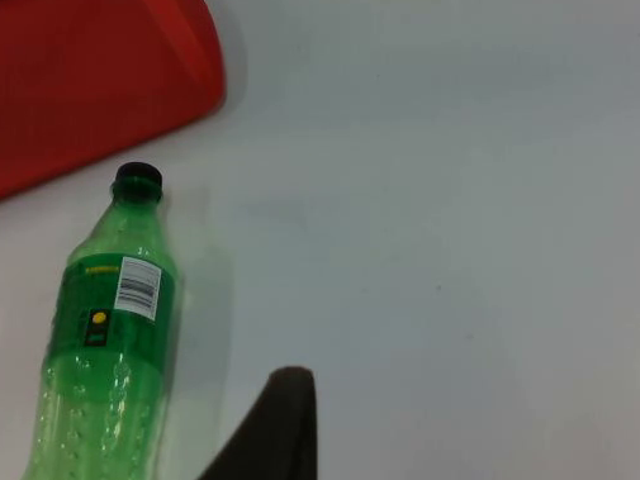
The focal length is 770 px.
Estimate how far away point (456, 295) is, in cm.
45.8
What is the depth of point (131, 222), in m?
0.457
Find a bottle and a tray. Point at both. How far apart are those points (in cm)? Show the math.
Bottle: at (100, 408), depth ≈ 37.8 cm
Tray: at (84, 53), depth ≈ 62.8 cm
Offset across the image ≈ 24.1 cm
Depth offset = 62.8 − 37.8 = 25.0 cm
Distance = √(offset across the image² + depth offset²) = √(24.1² + 25.0²) = 34.7 cm
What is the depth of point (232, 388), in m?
0.432
